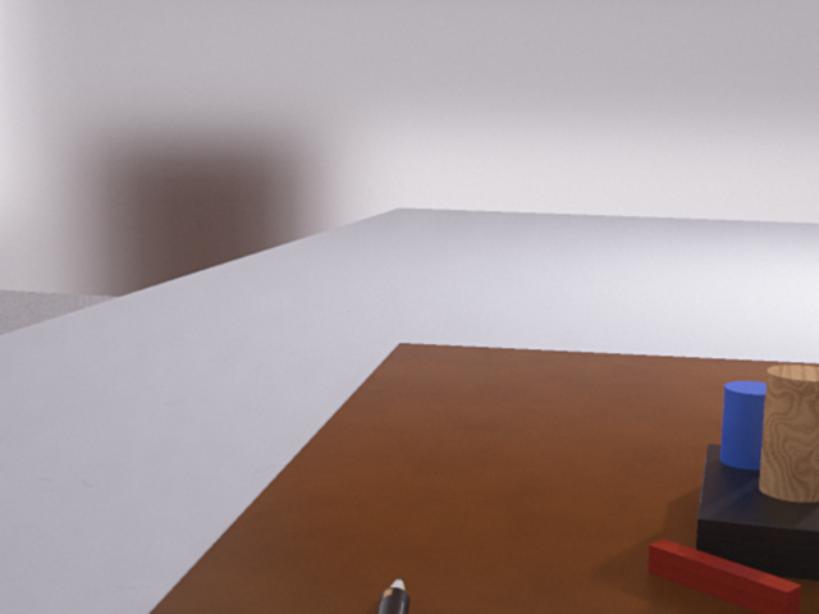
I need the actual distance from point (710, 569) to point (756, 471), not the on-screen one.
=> About 10.6 cm.
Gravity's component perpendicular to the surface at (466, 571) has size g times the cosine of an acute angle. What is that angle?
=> About 0°.
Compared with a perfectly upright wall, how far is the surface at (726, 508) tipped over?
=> About 90°.
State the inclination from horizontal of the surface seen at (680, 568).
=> About 90°.
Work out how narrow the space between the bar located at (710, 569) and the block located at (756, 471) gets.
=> About 1.0 cm.
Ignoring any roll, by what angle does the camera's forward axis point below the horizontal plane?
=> About 10°.
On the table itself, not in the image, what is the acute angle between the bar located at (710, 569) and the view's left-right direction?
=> About 47°.
